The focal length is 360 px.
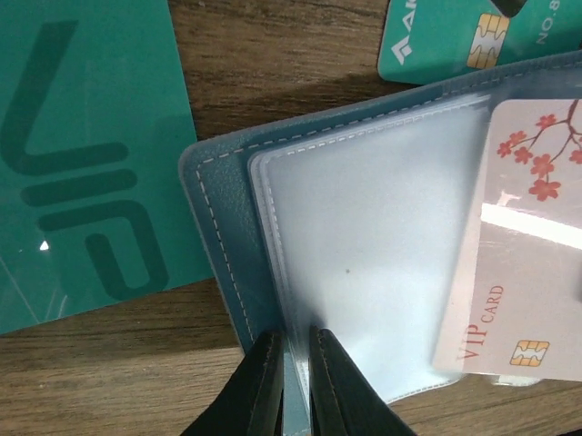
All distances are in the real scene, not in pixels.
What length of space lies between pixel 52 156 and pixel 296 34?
0.168 ft

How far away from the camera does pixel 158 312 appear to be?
0.09 metres

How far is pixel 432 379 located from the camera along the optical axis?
11.9cm

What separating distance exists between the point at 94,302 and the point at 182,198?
0.104 feet

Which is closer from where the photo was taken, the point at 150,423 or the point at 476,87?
the point at 476,87

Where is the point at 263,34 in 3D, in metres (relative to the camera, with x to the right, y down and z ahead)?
(-0.006, -0.036, 0.067)

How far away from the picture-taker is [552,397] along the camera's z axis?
173 mm

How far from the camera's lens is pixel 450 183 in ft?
0.27

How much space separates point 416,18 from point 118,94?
2.40 inches

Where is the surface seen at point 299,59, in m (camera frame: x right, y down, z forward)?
(0.001, -0.032, 0.071)

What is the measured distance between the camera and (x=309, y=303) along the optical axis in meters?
0.09

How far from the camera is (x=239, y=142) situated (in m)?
0.07

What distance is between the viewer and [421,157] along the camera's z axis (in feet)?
0.26

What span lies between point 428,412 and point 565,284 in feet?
0.28

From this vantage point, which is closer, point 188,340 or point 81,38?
point 81,38

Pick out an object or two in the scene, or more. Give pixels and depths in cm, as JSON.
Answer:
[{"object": "teal VIP card", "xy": [82, 154], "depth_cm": 6.6}]

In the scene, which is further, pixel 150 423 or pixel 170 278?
pixel 150 423

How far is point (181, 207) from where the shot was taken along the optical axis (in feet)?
0.25
